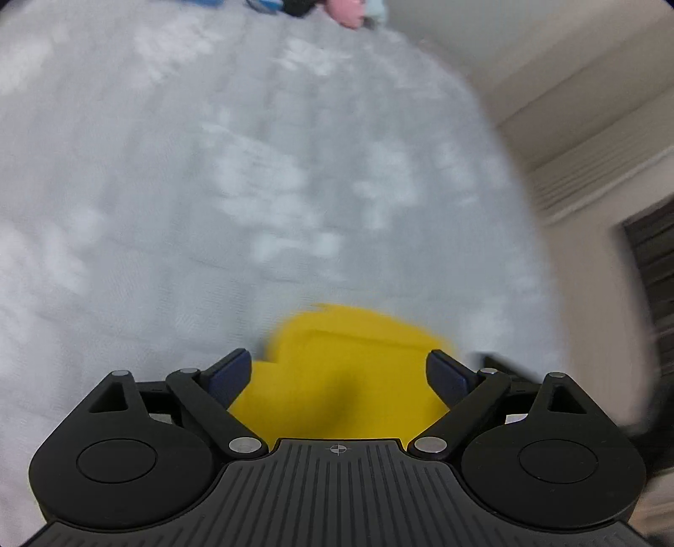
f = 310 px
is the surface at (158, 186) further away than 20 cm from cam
Yes

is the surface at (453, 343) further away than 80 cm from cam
No

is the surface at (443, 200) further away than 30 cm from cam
Yes

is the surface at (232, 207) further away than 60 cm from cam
No

